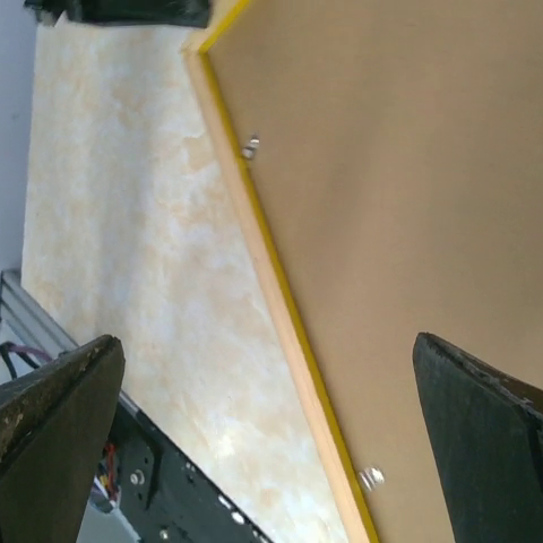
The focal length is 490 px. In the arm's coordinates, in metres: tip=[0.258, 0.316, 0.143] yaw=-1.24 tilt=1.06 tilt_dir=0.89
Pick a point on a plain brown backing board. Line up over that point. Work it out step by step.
Plain brown backing board: pixel (505, 164)
Going straight down, the gripper lands at: (448, 309)
Offset right in the picture: about 0.027 m
Offset up in the picture: about 0.068 m
Picture right, in the arm's axes = (cos(yaw), sin(yaw)) = (cos(-1.24), sin(-1.24)) = (0.325, -0.946)
Picture up, in the arm's axes = (-sin(yaw), cos(yaw)) = (0.946, 0.325)
Move = offset right * picture right + offset up * picture up = 0.027 * (0.325, -0.946) + 0.068 * (0.946, 0.325) = (0.073, -0.003) m
New position = tip + move = (0.258, 0.316) + (0.073, -0.003) = (0.331, 0.313) m
Distance to move = sqrt(0.073^2 + (-0.003)^2) = 0.073 m
Lined up already (within 0.02 m)? 0.073 >= 0.02, so no
